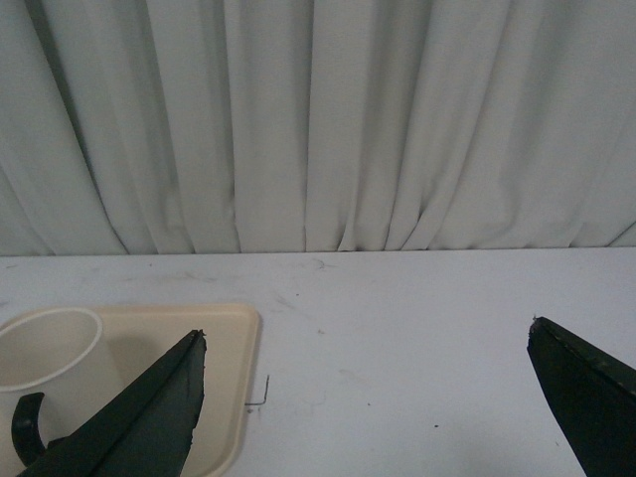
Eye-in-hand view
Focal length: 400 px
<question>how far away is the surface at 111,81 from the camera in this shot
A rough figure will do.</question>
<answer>44 centimetres.</answer>
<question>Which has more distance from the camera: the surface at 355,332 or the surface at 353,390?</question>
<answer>The surface at 355,332.</answer>
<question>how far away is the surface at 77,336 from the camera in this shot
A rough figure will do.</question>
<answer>38 centimetres.</answer>
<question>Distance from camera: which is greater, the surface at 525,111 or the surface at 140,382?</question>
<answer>The surface at 525,111.</answer>
